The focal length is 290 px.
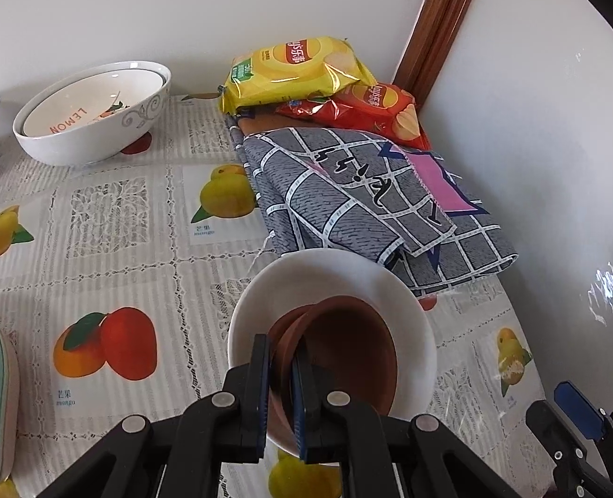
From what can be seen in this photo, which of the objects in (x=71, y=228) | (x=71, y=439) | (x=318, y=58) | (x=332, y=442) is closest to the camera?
(x=332, y=442)

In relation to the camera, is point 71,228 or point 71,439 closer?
point 71,439

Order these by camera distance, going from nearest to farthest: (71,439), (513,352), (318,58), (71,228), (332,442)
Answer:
(332,442) < (71,439) < (71,228) < (513,352) < (318,58)

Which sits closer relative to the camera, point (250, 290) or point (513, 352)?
point (250, 290)

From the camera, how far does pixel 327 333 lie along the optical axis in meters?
0.136

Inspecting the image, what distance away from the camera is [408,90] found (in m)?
0.495

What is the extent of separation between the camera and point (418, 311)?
16.9 cm

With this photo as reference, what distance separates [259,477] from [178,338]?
10.8 centimetres

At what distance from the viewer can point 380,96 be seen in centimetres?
35.0

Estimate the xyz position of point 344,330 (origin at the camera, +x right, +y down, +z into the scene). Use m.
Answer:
(0.019, 0.039, 0.136)

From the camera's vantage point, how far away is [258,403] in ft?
0.235

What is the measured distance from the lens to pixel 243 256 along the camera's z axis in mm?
226

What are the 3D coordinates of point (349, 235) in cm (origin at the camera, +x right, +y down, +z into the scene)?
(2.7, -0.8, 17.8)

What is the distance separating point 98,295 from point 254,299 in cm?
12.8

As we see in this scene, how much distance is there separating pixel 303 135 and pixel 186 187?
0.125m

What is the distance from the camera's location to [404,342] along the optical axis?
0.551ft

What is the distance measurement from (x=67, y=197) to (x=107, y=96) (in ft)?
0.592

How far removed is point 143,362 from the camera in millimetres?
157

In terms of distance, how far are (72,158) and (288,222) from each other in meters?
0.224

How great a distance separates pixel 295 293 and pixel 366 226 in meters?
0.059

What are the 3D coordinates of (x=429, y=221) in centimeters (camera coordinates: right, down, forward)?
(12.5, -2.9, 27.3)

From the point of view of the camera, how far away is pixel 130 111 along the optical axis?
8.04 inches

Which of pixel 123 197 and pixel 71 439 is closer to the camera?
pixel 71 439
